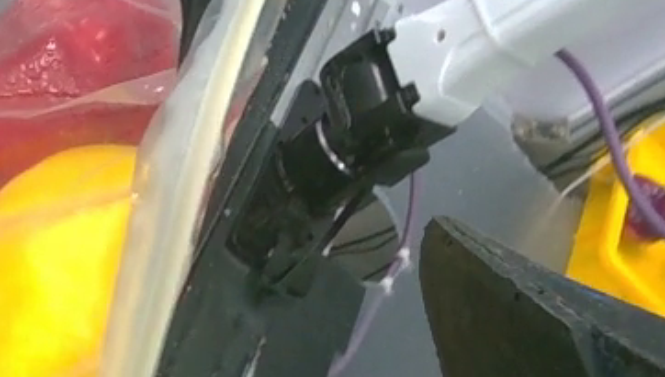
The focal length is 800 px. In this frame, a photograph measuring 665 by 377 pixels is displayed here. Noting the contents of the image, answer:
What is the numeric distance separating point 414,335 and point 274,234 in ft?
0.475

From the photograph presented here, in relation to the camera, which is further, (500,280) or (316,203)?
(316,203)

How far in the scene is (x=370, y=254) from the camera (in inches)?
25.44

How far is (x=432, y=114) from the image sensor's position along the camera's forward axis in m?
0.517

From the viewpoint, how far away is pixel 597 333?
96 mm

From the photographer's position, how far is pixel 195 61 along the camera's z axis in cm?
16.7

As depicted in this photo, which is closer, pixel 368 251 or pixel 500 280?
pixel 500 280

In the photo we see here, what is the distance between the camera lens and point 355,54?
0.537m

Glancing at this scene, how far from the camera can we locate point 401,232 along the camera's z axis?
68.3 centimetres

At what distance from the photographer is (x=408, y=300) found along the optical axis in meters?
0.654

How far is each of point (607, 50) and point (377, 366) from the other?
0.407m

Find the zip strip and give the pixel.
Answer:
(166, 219)

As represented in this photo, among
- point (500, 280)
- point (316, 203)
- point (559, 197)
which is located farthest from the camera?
point (559, 197)

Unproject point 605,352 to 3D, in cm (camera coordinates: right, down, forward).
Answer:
(2.8, 1.7, 9.2)

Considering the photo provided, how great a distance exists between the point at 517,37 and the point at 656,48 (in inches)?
14.83

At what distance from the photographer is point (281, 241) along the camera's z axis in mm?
574

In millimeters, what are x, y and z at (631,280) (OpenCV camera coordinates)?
(259, 80, 763)

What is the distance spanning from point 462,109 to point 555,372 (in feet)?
1.408
